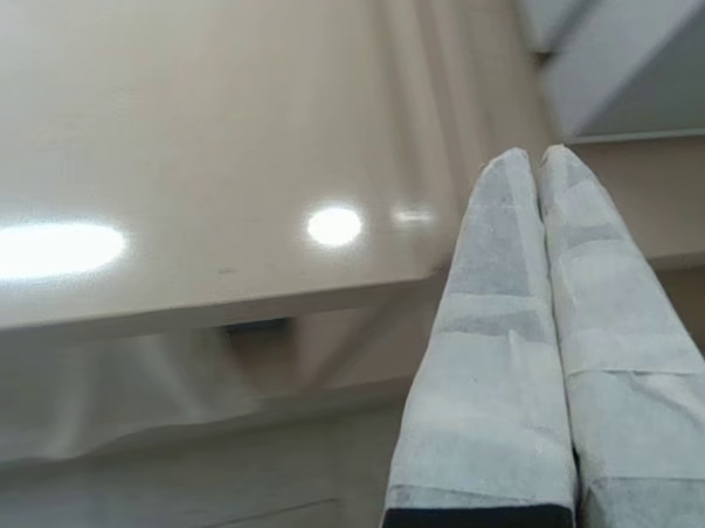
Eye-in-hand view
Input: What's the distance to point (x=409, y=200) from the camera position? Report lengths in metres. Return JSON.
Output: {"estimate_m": 0.344}
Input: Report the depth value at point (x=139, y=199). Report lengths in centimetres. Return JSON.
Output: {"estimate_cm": 34.5}
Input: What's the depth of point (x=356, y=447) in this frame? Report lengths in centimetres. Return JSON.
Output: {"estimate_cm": 120.5}
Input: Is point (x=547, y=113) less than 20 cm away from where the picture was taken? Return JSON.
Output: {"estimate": false}
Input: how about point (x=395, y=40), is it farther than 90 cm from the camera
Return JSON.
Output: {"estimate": false}
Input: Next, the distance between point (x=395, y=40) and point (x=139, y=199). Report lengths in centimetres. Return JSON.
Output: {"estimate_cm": 13.8}
